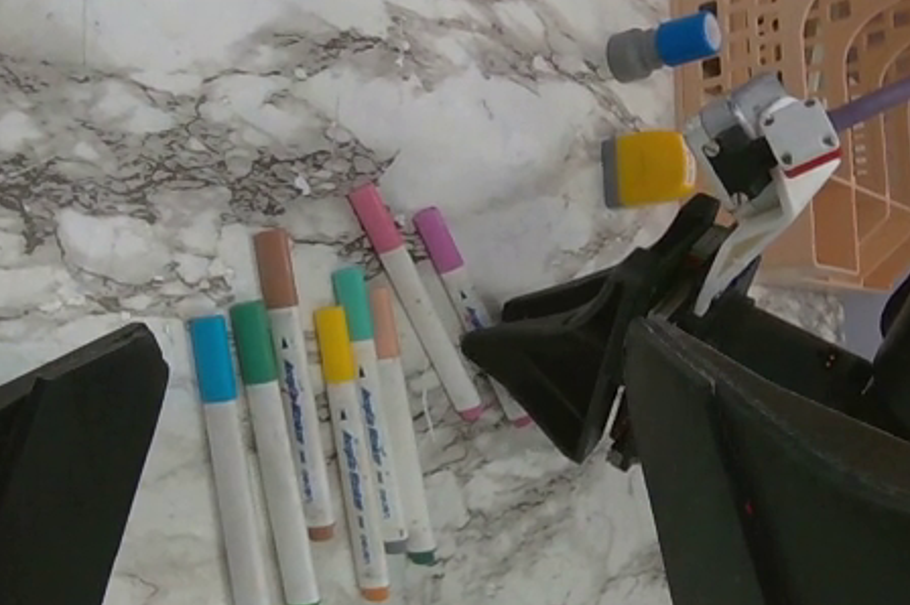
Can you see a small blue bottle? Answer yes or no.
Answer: yes
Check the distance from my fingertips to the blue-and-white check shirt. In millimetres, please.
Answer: This photo doesn't show any blue-and-white check shirt.
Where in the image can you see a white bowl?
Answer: I don't see the white bowl anywhere in the frame.
